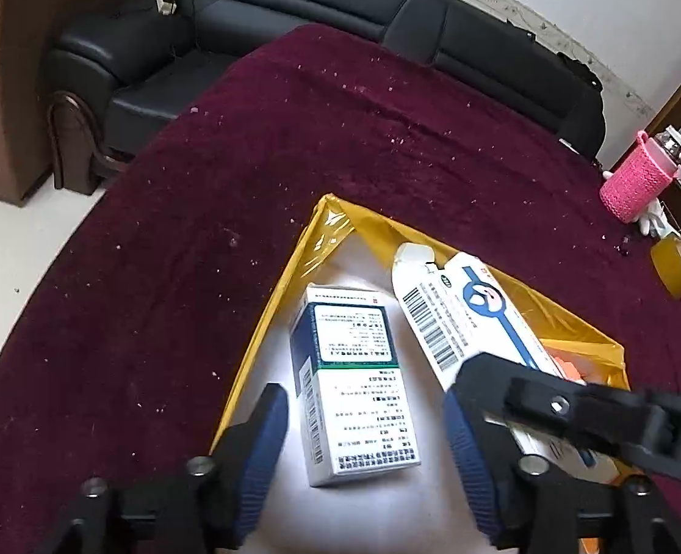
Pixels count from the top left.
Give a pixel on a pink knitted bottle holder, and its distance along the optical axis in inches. 637,177, 16.8 inches
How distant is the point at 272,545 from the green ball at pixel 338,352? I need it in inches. I don't see the green ball anywhere in the frame.
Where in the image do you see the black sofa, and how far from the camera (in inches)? 308,0, 41.0 inches
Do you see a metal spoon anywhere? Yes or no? No
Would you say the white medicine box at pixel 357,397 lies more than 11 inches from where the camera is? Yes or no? No
